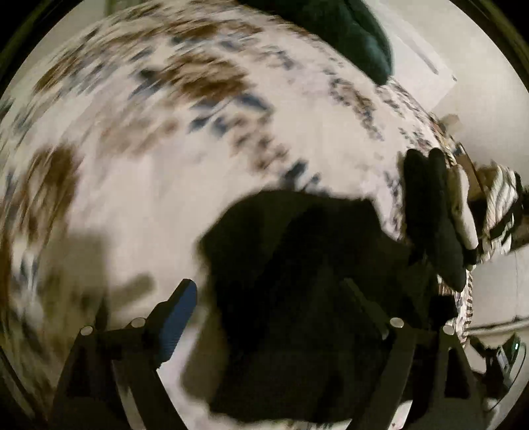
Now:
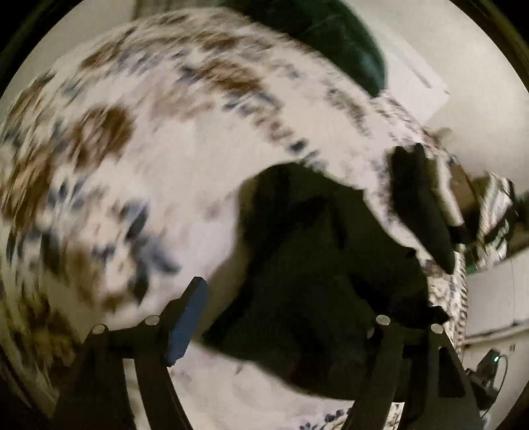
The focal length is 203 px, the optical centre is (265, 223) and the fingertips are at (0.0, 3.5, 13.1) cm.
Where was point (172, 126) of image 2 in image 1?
[122, 169]
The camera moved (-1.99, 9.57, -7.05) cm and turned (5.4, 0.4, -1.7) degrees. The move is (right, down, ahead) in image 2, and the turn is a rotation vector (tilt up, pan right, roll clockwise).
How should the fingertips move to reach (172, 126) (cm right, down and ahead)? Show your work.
Match in image 1: (122, 169)
Lens distortion: too large to triangulate
Depth ≈ 25.2 cm
Right of the camera ≈ -13.7 cm
Down from the camera ≈ -14.3 cm
Offset = (right, down, depth) - fingertips = (-13.7, -14.3, 25.2) - (0.0, 3.5, 13.1) = (-13.7, -17.8, 12.1) cm
Would closing now pinch that exact spot? no
